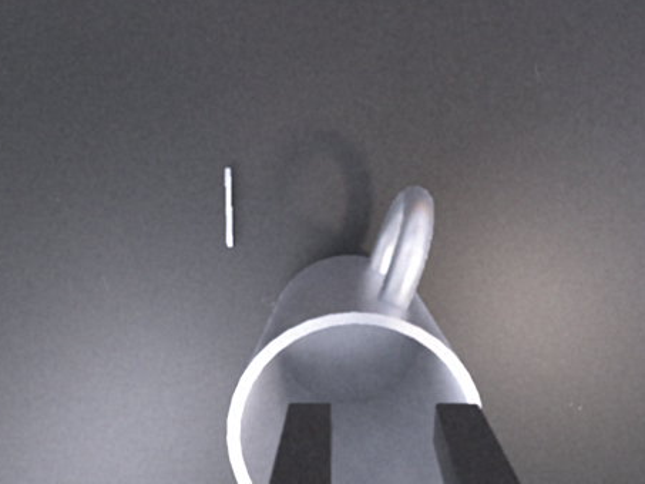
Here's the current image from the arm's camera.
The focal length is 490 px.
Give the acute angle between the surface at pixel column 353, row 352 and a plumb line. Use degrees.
90°

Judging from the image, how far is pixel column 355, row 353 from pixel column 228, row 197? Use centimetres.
9.2 cm

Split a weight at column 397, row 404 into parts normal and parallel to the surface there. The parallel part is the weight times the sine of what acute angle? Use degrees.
90°

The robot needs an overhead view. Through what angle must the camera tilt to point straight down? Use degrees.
9°

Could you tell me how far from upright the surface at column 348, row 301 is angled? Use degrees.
0°

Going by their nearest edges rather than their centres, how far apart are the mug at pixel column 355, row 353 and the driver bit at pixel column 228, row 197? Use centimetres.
3.0 cm

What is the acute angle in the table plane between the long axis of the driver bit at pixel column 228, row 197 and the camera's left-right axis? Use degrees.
90°

